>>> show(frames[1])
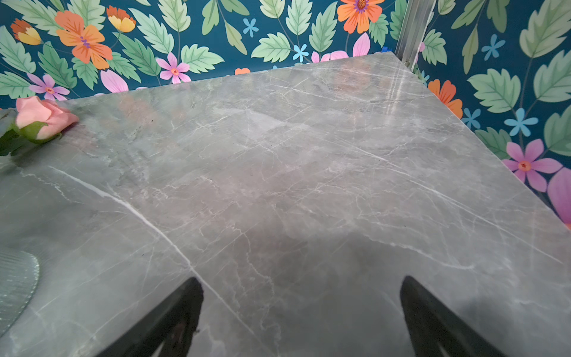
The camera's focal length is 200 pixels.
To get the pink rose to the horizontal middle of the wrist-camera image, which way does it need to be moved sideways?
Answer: Right
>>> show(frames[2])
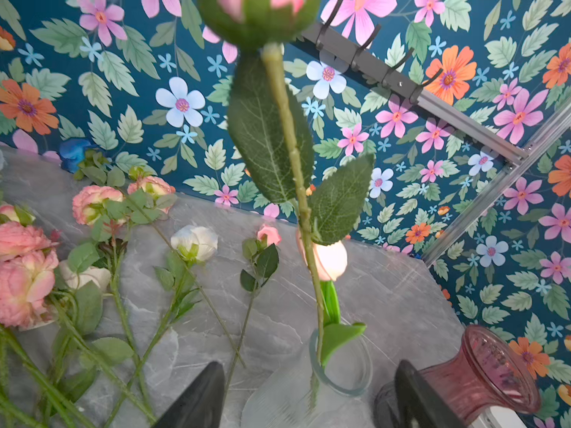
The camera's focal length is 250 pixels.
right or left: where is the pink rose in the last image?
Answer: Left
